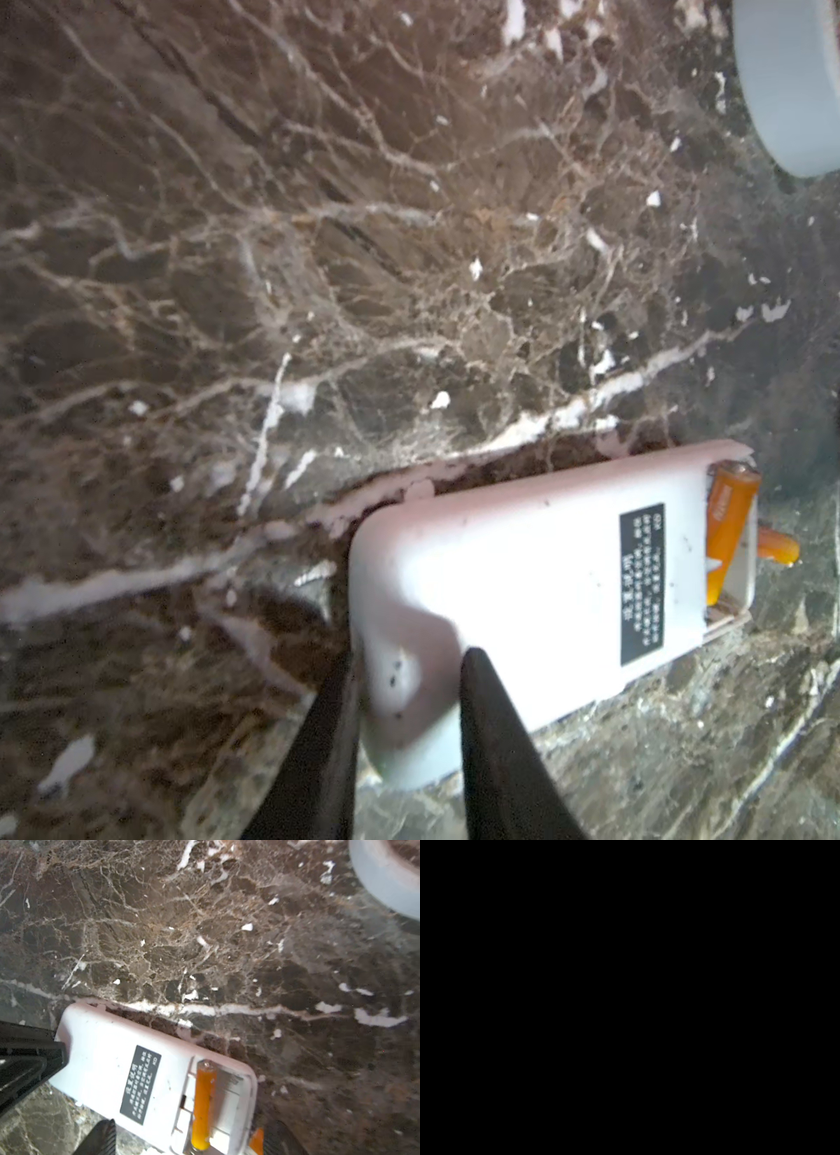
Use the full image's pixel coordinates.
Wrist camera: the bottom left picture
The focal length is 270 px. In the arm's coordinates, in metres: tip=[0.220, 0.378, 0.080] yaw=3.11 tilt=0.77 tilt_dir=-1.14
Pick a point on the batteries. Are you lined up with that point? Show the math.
Batteries: pixel (204, 1103)
Spot straight below the gripper: (221, 1103)
Error right in the picture ≈ -0.008 m
Error up in the picture ≈ 0.000 m
Picture right, in the arm's axes = (cos(yaw), sin(yaw)) = (cos(3.11), sin(3.11)) = (-1.000, 0.032)
Picture up, in the arm's axes = (-sin(yaw), cos(yaw)) = (-0.032, -1.000)
Move = error right * picture right + error up * picture up = -0.008 * (-1.000, 0.032) + 0.000 * (-0.032, -1.000) = (0.008, 0.000) m
New position = tip + move = (0.220, 0.378) + (0.008, 0.000) = (0.228, 0.378) m
Length of the move = sqrt(0.008^2 + 0.000^2) = 0.008 m
Lined up (within 0.02 m)? 0.008 < 0.02, so yes
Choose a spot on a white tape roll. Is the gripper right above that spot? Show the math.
White tape roll: pixel (391, 863)
Spot straight below the gripper: (221, 1103)
Error right in the picture ≈ 0.082 m
Error up in the picture ≈ 0.100 m
Picture right, in the arm's axes = (cos(yaw), sin(yaw)) = (cos(3.11), sin(3.11)) = (-1.000, 0.032)
Picture up, in the arm's axes = (-sin(yaw), cos(yaw)) = (-0.032, -1.000)
Move = error right * picture right + error up * picture up = 0.082 * (-1.000, 0.032) + 0.100 * (-0.032, -1.000) = (-0.085, -0.097) m
New position = tip + move = (0.220, 0.378) + (-0.085, -0.097) = (0.135, 0.281) m
Length of the move = sqrt((-0.085)^2 + (-0.097)^2) = 0.129 m
Lined up (within 0.02 m)? 0.129 >= 0.02, so no
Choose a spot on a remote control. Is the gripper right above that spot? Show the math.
Remote control: pixel (122, 1061)
Spot straight below the gripper: (221, 1103)
Error right in the picture ≈ -0.059 m
Error up in the picture ≈ 0.018 m
Picture right, in the arm's axes = (cos(yaw), sin(yaw)) = (cos(3.11), sin(3.11)) = (-1.000, 0.032)
Picture up, in the arm's axes = (-sin(yaw), cos(yaw)) = (-0.032, -1.000)
Move = error right * picture right + error up * picture up = -0.059 * (-1.000, 0.032) + 0.018 * (-0.032, -1.000) = (0.058, -0.020) m
New position = tip + move = (0.220, 0.378) + (0.058, -0.020) = (0.278, 0.358) m
Length of the move = sqrt(0.058^2 + (-0.020)^2) = 0.061 m
Lined up (within 0.02 m)? 0.061 >= 0.02, so no
